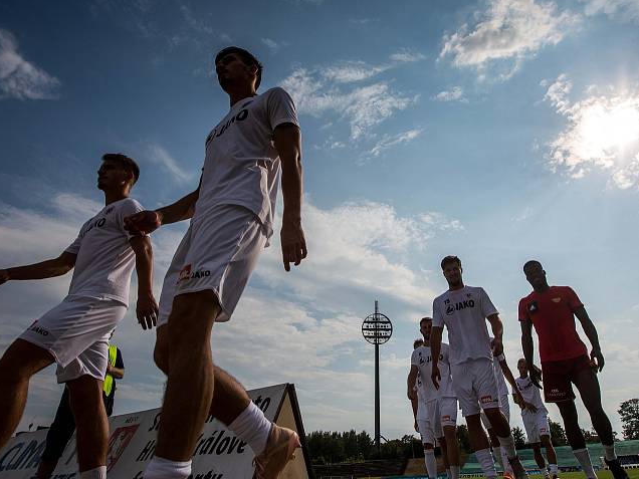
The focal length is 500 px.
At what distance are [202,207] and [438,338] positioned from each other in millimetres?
5257

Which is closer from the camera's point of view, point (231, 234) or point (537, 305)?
point (231, 234)

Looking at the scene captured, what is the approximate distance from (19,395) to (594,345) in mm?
6084

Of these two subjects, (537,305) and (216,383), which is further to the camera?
(537,305)

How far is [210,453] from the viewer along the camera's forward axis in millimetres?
6423

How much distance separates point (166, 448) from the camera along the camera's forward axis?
6.68 feet

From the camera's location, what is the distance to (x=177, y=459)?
2020 mm

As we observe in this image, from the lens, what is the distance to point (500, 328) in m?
6.81

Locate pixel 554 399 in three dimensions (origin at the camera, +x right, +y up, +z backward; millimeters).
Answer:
(2888, -1971, -6203)

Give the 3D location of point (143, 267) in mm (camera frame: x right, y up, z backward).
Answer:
(-1253, -198, -3468)

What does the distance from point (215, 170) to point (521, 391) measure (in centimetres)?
1193

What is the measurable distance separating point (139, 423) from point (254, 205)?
7.07 meters

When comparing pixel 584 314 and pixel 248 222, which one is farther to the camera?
pixel 584 314

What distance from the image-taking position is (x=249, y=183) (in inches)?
107

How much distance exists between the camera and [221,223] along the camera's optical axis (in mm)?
2531

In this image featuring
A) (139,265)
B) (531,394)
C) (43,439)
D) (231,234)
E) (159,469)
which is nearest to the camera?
(159,469)

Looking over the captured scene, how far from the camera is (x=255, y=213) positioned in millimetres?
2634

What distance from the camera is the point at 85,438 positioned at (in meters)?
3.51

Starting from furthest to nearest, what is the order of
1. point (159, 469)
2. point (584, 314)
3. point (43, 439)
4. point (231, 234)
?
point (43, 439) > point (584, 314) > point (231, 234) > point (159, 469)

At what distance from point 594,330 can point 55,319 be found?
600 centimetres

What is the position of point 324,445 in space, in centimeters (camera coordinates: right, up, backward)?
(64, -3183, -7618)

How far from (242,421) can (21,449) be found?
1017cm

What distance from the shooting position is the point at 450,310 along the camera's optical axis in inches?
280
